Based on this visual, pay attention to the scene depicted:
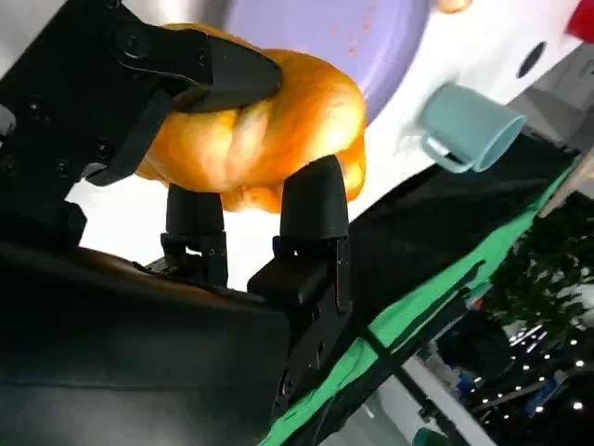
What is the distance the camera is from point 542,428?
14.569 feet

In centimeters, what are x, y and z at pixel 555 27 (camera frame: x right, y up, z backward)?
(37.8, 29.2, -52.8)

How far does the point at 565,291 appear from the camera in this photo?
2.973 metres

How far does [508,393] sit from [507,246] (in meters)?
4.769

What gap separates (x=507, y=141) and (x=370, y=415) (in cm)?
132.2

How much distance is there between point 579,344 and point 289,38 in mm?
4848

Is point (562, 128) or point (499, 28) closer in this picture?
point (499, 28)

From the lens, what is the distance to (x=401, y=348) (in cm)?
107.3

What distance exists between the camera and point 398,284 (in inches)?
30.64

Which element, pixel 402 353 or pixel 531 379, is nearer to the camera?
pixel 402 353

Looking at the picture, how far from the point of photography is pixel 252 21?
0.215 metres

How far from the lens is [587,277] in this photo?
2784mm

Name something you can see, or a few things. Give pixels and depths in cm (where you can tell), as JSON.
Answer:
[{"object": "bread", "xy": [255, 139]}, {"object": "plate", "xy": [371, 38], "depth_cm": 29.1}, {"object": "mug", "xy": [469, 125], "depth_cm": 40.3}]

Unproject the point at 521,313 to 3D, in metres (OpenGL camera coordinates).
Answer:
(1.938, -0.756, -3.122)

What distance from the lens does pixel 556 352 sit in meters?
4.047

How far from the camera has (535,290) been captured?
10.004ft

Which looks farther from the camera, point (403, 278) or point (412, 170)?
point (403, 278)

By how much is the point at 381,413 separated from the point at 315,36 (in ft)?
4.952
